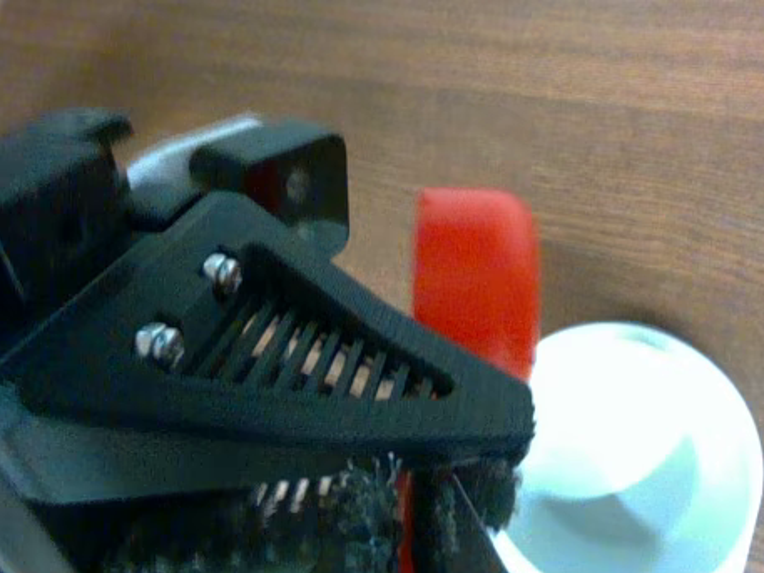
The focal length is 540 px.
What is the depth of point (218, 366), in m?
0.09
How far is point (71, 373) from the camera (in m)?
0.07
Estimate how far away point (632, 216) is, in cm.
35.4
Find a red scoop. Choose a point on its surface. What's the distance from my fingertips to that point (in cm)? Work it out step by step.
Where the fingertips would meet: at (418, 498), depth ≈ 9.5 cm
Red scoop: at (475, 276), depth ≈ 12.1 cm
Ahead = object depth - fingertip depth = 12.1 - 9.5 = 2.6 cm
Right of the fingertips ≈ 1.3 cm
Down from the fingertips ≈ -4.0 cm
Total distance = √(ahead² + right² + down²) = √(2.6² + 1.3² + (-4.0)²) = 4.9 cm
